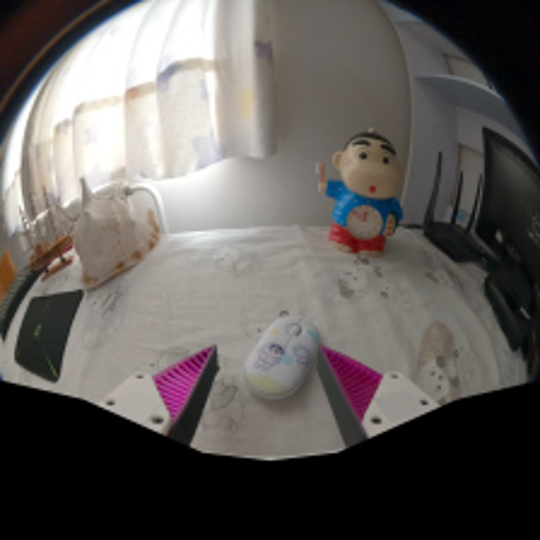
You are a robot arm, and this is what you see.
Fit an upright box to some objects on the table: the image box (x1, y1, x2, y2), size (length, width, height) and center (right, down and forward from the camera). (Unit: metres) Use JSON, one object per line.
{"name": "white computer mouse", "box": [243, 316, 318, 400], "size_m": [0.099, 0.060, 0.024], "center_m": [0.014, 0.089, 0.202]}

